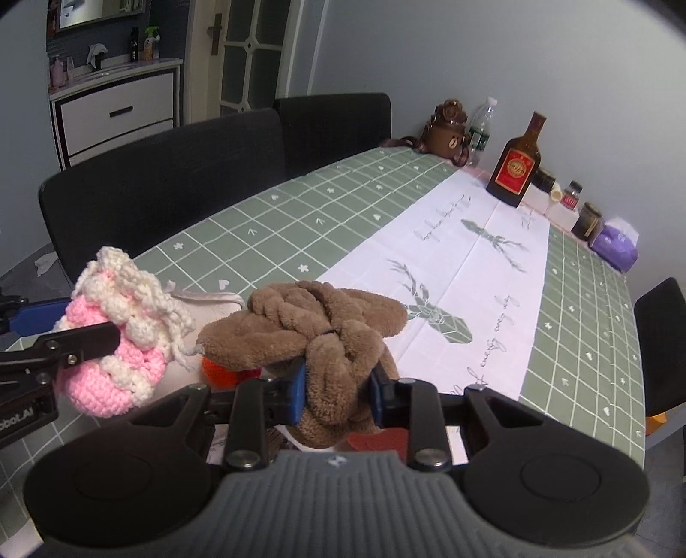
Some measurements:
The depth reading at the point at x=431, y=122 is 0.78m.
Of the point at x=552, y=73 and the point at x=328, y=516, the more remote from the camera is the point at x=552, y=73.
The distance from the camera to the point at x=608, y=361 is 0.40m.
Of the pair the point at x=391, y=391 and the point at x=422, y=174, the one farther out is the point at x=422, y=174.
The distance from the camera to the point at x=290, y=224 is 0.47m.
